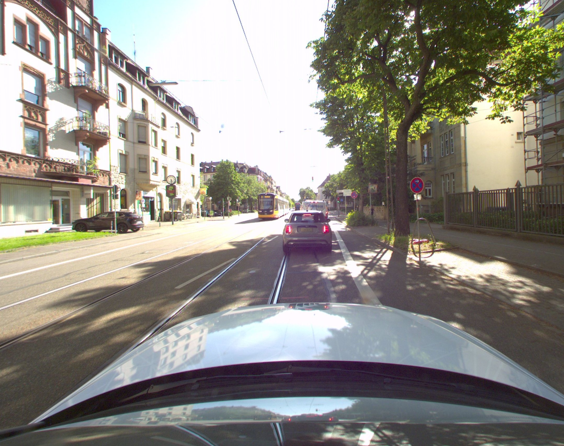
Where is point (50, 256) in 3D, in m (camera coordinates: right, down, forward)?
(-8.76, 1.21, 10.69)

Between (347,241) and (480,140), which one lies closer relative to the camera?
(347,241)

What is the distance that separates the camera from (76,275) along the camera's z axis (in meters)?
6.92

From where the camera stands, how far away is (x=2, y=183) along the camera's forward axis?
1649 centimetres

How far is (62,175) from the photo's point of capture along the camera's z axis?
19.7 m

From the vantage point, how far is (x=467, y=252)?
25.0ft

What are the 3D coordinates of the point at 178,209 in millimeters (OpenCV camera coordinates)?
(-14922, -2146, 38848)

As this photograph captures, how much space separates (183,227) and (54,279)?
63.0ft

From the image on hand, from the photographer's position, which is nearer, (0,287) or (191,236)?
(0,287)

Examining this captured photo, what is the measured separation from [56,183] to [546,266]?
26625 mm

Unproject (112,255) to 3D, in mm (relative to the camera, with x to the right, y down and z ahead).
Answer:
(-5992, 1120, 9841)

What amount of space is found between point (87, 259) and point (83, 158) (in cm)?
2073

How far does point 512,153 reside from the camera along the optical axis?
20.2 meters

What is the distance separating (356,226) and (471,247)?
11331 millimetres

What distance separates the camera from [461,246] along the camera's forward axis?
8.16m

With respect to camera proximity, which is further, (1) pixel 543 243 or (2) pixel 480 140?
(2) pixel 480 140

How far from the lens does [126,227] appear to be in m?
19.0

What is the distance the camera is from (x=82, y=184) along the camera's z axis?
21.0m

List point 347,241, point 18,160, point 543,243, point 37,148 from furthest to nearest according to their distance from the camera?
1. point 37,148
2. point 18,160
3. point 347,241
4. point 543,243

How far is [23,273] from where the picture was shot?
772 centimetres

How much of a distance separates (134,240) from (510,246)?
694 inches

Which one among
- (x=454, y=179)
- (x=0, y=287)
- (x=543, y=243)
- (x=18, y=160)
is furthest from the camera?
(x=454, y=179)

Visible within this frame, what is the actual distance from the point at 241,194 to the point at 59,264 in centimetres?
6120
